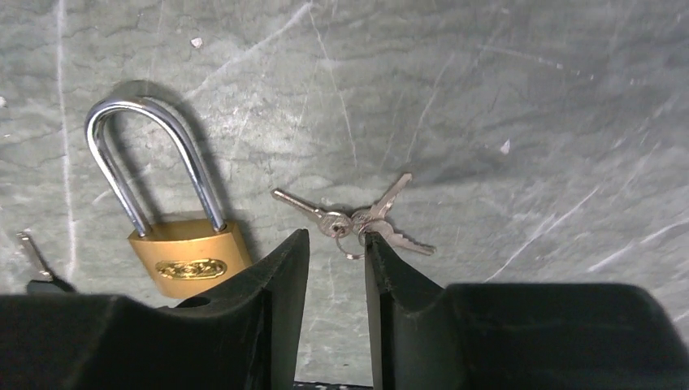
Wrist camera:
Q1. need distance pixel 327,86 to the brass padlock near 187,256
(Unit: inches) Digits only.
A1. 4.5

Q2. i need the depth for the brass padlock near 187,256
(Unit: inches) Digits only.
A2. 7.1

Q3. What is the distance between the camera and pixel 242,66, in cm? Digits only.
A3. 14.0

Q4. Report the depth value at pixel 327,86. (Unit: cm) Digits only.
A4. 14.3

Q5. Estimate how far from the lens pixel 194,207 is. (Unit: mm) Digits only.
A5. 181

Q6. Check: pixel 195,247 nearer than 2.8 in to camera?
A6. No

